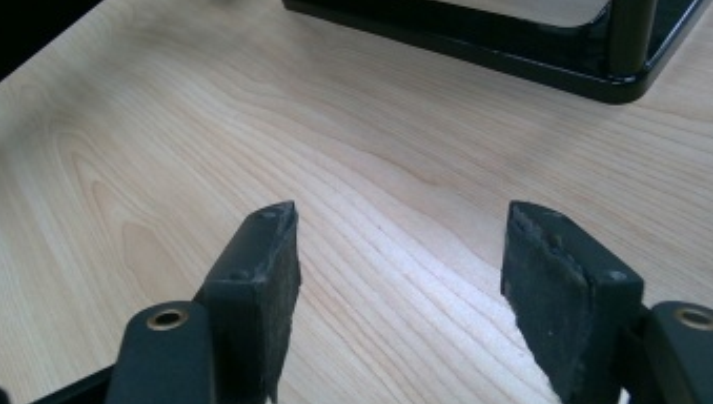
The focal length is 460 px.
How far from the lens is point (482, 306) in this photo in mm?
181

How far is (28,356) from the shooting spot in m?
0.252

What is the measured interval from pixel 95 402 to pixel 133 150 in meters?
0.290

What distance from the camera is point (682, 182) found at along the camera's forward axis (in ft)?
0.591

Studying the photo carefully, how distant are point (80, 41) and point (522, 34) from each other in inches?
16.77

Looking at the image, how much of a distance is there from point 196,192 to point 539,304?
0.233 metres

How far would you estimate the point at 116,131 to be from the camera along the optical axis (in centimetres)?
34.4

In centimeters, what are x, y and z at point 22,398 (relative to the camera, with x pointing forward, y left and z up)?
(23.7, 17.5, -10.3)

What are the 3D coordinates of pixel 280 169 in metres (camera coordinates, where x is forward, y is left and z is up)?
(0.263, 0.043, 0.019)

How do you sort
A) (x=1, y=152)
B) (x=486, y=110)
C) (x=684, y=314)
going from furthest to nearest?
(x=1, y=152)
(x=486, y=110)
(x=684, y=314)

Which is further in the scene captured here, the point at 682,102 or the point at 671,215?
the point at 682,102

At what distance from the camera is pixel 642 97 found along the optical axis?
20.8cm

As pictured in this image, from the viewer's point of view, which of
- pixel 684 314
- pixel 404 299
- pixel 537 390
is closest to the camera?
pixel 684 314

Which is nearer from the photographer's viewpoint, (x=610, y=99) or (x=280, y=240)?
(x=280, y=240)

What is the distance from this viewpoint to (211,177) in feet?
0.916

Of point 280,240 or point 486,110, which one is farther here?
point 486,110

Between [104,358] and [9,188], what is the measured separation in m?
0.205

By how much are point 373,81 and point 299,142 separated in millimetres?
58

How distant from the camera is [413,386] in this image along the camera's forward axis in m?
0.174

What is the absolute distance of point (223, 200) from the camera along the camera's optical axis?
264mm

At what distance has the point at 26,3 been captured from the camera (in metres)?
0.502

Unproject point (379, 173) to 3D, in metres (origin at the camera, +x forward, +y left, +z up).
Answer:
(0.236, -0.012, 0.015)

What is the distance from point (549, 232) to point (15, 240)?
0.355 metres
